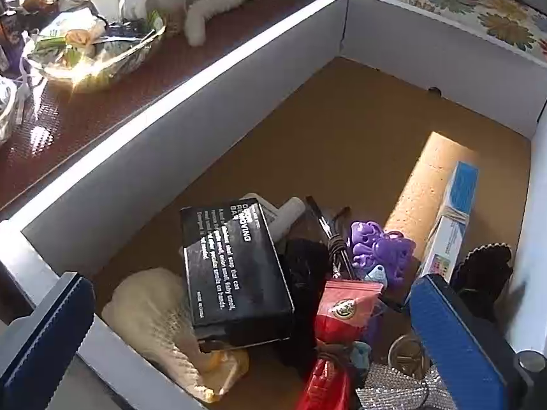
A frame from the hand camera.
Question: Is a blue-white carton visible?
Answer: Yes.

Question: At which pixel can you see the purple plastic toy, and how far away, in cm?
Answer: x=376, y=250, 28 centimetres

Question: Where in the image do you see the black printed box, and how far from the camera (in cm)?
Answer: x=235, y=273, 23 centimetres

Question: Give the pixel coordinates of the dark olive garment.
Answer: No dark olive garment in this image.

